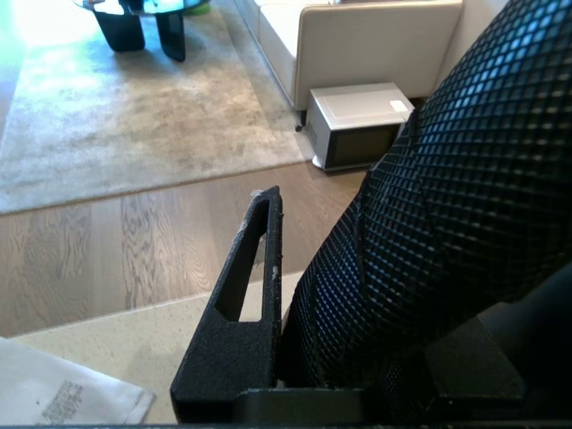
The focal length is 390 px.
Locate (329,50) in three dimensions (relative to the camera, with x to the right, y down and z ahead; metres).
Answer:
(0.207, -0.782, 1.823)

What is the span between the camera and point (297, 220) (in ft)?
5.886

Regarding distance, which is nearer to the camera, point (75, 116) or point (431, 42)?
point (431, 42)

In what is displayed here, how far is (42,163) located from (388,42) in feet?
6.183

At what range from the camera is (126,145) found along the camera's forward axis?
212.5cm

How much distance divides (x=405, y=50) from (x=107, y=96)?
179.1 cm

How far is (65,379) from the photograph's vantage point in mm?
477

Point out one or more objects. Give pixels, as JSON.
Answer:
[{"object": "fine diamond grid", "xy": [502, 178]}]

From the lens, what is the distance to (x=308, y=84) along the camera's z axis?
6.364ft

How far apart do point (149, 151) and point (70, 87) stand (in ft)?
2.880

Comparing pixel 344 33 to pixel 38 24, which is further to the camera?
pixel 38 24

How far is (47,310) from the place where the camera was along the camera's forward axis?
1.501 metres

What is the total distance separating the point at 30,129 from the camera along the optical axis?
2196mm

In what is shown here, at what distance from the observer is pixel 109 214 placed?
1817 mm

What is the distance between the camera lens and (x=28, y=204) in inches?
72.64

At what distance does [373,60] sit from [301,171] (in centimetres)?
66.3

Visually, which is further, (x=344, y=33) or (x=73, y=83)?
(x=73, y=83)

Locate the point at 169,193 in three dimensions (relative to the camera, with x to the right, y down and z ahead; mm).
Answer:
(-579, -103, 1902)
